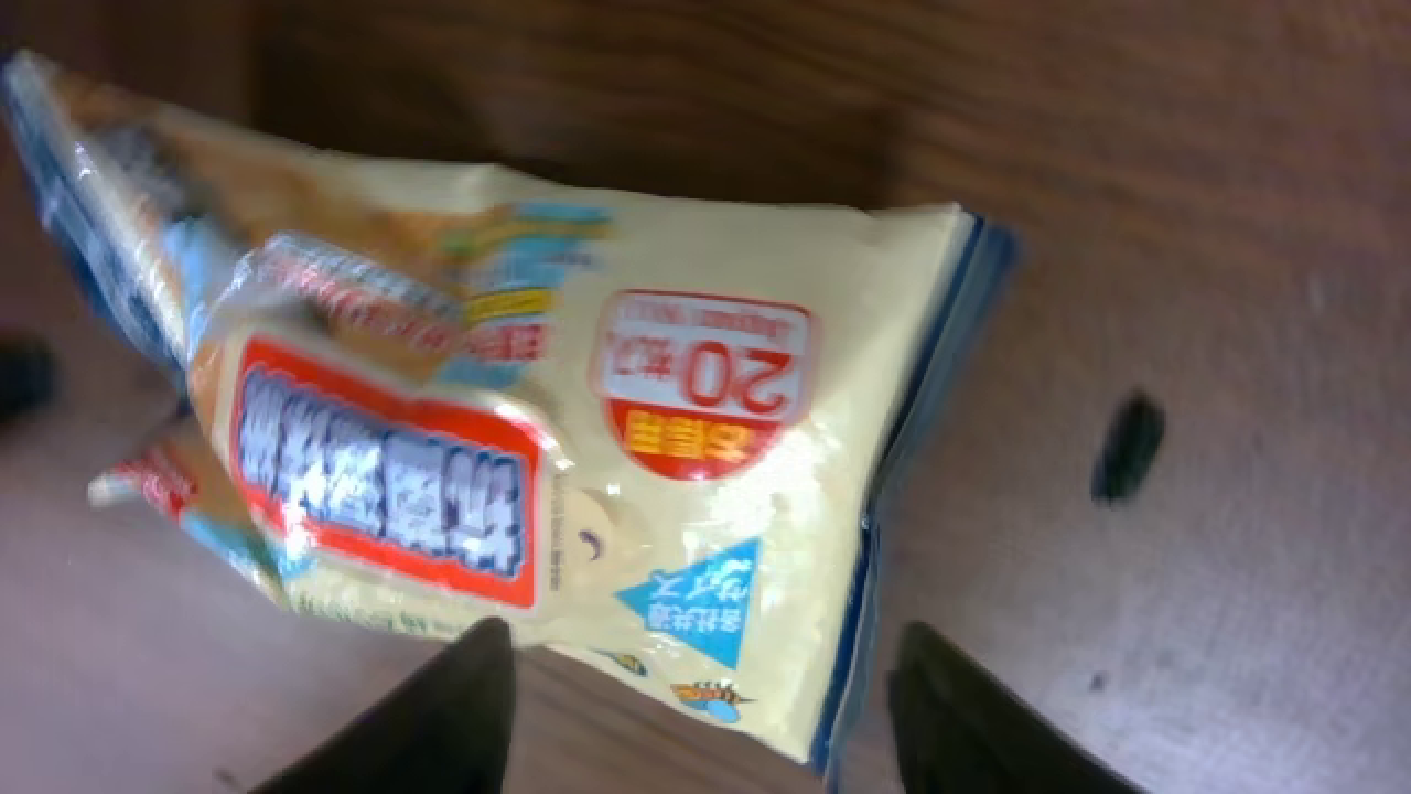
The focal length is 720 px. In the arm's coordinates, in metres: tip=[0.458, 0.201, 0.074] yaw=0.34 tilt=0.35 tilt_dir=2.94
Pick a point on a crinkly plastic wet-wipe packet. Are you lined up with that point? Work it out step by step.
Crinkly plastic wet-wipe packet: at (561, 395)
Going straight down, the gripper lands at: (755, 550)
Error right in the picture ≈ -0.035 m
Error up in the picture ≈ 0.025 m
Picture right, in the arm's axes = (cos(yaw), sin(yaw)) = (cos(0.34), sin(0.34)) = (0.943, 0.333)
Picture up, in the arm's axes = (-sin(yaw), cos(yaw)) = (-0.333, 0.943)
Move = error right × picture right + error up × picture up = -0.035 × (0.943, 0.333) + 0.025 × (-0.333, 0.943) = (-0.041, 0.012) m
Target = tip + move = (0.458, 0.201) + (-0.041, 0.012) = (0.417, 0.213) m
Length of the move = √((-0.041)² + 0.012²) = 0.043 m
Lined up (within 0.02 m)? 0.043 ≥ 0.02, so no
